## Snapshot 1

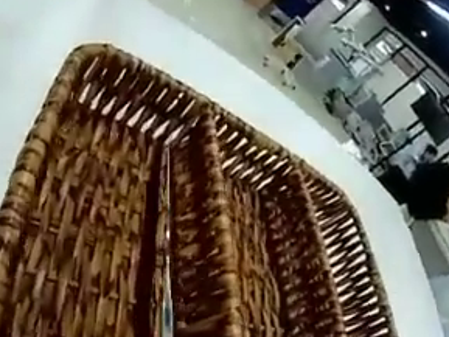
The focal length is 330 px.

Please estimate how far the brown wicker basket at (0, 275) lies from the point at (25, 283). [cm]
4.9 cm.
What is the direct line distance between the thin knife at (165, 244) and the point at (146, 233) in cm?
1.1 cm.
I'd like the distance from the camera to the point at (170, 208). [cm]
17.7 cm.
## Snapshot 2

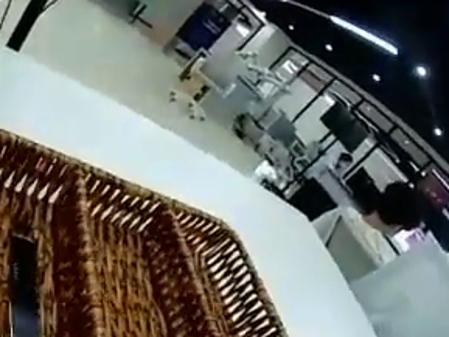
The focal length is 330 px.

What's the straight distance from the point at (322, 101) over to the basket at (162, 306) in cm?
553.4 cm.
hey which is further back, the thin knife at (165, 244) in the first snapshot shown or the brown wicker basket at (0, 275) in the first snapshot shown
The thin knife.
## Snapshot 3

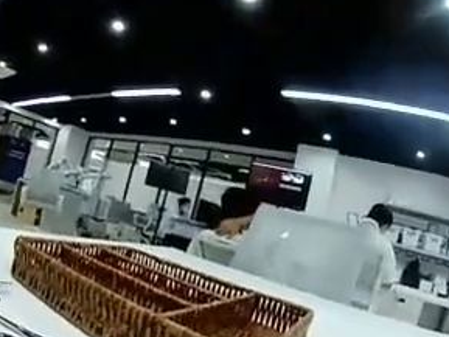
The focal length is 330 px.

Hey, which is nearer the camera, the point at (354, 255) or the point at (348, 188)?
The point at (354, 255).
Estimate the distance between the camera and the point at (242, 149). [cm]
591.7 cm.
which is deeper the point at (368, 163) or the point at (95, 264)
The point at (368, 163).
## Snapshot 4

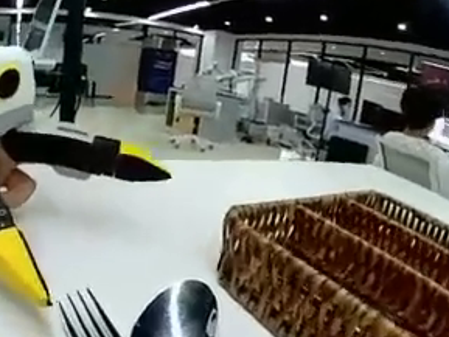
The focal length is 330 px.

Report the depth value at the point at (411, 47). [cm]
452.2 cm.
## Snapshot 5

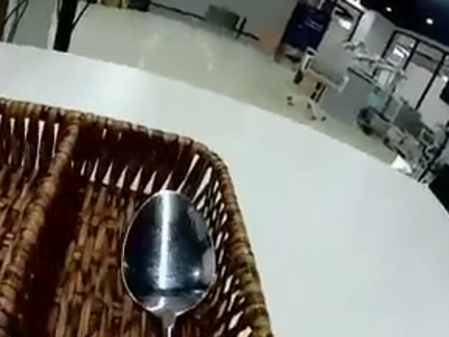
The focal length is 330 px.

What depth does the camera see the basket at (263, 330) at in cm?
9.4 cm.
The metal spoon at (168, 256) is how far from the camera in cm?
12.6 cm.
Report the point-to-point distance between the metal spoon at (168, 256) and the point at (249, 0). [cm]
575.8 cm.
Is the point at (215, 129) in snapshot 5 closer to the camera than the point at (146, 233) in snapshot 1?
No.
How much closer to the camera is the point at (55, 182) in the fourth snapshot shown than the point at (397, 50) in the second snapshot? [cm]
358.5 cm.
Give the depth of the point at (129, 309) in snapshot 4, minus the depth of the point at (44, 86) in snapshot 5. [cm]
-12.0 cm.
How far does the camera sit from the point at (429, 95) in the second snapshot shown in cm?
398.8 cm.
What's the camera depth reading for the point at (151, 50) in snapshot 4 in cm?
543.9 cm.
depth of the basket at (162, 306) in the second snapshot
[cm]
22.3 cm.
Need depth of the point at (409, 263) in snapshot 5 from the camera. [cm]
29.9 cm.
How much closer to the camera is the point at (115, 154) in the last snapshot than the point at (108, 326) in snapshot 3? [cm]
8.5 cm.
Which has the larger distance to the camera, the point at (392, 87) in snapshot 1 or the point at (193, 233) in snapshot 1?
The point at (392, 87) in snapshot 1.
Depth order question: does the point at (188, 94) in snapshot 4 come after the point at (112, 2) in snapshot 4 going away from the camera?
No.
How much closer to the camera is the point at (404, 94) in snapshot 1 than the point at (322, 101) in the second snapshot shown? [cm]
73.9 cm.
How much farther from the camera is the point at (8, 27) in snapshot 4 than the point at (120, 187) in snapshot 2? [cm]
433.1 cm.
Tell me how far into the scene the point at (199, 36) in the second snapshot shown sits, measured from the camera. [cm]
550.7 cm.
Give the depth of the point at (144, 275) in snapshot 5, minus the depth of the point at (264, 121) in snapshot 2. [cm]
-511.9 cm.
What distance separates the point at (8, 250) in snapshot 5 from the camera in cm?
12.3 cm.
